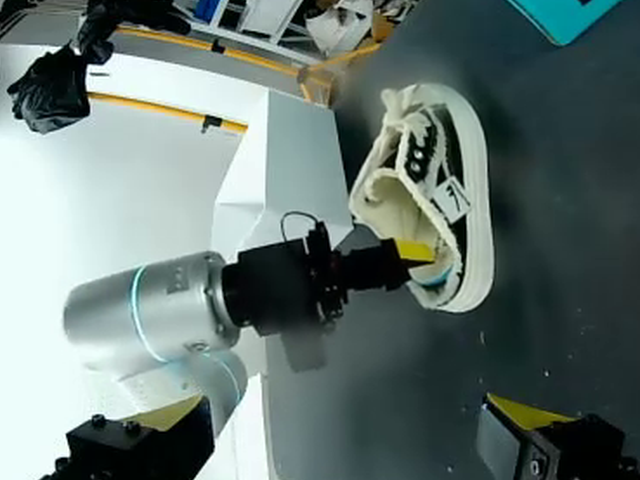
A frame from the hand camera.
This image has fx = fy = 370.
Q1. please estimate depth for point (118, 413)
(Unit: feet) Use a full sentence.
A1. In camera coordinates, point (118, 413) has a depth of 4.1 ft.

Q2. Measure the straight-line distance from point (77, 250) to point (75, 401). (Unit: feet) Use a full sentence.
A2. The 3D distance between point (77, 250) and point (75, 401) comes to 2.2 ft.

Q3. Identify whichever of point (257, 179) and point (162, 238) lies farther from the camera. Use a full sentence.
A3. Looking at point (257, 179) and point (162, 238), the one further back is point (162, 238).

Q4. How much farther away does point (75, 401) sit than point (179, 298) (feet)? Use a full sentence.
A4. Behind point (179, 298), at a greater camera distance, sits point (75, 401), by 3.0 ft.

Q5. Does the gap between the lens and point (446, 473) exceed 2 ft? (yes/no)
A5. no

